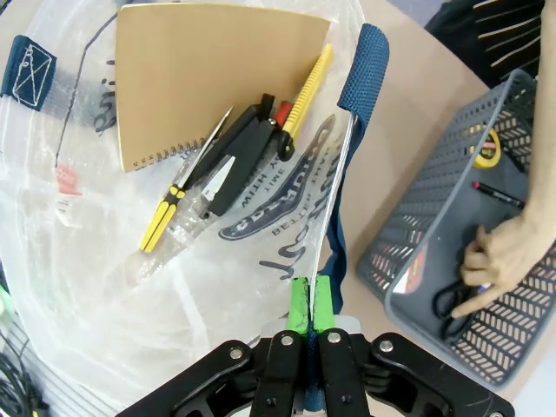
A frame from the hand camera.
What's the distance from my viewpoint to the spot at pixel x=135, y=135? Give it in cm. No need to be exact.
About 24 centimeters
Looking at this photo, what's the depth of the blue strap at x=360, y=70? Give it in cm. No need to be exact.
About 11 centimeters
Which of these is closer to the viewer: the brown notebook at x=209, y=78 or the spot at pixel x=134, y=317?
The brown notebook at x=209, y=78
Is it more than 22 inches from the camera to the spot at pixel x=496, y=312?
No
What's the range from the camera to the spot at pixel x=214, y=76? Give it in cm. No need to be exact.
About 26 centimeters
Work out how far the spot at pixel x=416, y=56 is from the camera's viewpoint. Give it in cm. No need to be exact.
About 37 centimeters
